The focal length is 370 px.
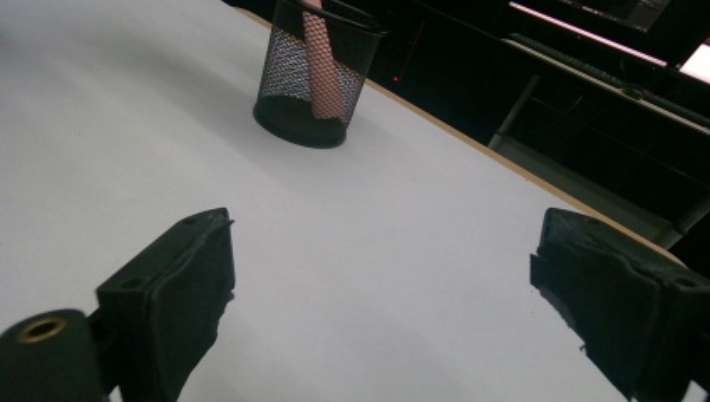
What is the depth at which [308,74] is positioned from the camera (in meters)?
0.260

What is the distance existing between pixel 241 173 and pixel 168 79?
0.137m

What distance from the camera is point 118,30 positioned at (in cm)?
34.6

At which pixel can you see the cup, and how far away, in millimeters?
(313, 82), 264 millimeters

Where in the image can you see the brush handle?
[318,57]

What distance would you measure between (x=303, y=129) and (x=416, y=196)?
0.102 metres

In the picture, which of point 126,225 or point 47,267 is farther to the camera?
point 126,225

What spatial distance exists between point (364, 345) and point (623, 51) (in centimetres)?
161.9

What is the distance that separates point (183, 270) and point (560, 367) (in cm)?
20.0

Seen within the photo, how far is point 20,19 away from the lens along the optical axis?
0.966ft

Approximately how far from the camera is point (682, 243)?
141.7 cm

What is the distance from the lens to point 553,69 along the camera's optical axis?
0.990m

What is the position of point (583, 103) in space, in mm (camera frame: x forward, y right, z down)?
(1513, 959, -409)

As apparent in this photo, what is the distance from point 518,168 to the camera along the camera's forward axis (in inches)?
19.55

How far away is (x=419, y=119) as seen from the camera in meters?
0.448

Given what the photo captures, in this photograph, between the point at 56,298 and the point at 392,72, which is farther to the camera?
the point at 392,72

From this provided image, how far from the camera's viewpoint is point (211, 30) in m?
0.448

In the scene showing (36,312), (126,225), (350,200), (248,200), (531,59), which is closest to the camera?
(36,312)

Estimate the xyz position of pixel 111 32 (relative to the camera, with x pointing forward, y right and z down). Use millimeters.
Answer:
(337, -227, -157)
